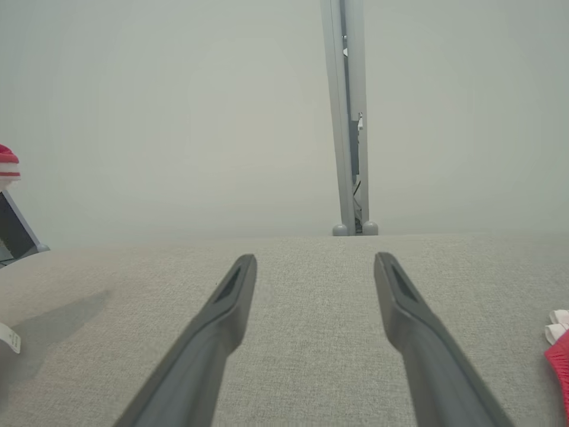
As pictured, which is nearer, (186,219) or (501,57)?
(501,57)

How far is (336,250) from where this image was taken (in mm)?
411

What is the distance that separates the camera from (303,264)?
1.249 feet

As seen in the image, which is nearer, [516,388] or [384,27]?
[516,388]

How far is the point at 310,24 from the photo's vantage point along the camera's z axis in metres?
0.580

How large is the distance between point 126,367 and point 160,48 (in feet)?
2.088

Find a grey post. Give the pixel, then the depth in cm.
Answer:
(339, 118), 64.4 cm

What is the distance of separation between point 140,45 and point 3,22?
0.337 m

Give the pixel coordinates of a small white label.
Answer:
(8, 338)

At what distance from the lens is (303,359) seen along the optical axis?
0.241m

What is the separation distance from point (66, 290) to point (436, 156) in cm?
71.0

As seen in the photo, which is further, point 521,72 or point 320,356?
point 521,72

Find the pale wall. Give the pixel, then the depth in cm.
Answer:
(169,118), 72.5 cm

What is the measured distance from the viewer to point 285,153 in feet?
2.294

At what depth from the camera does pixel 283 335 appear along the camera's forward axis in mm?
269

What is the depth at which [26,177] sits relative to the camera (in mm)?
875

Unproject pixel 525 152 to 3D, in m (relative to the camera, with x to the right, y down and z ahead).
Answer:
(0.502, -0.129, 0.569)

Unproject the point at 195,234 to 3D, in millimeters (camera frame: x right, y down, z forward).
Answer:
(-249, 61, 849)

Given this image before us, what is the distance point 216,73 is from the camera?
25.96 inches

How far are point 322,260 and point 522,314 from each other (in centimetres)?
22.4
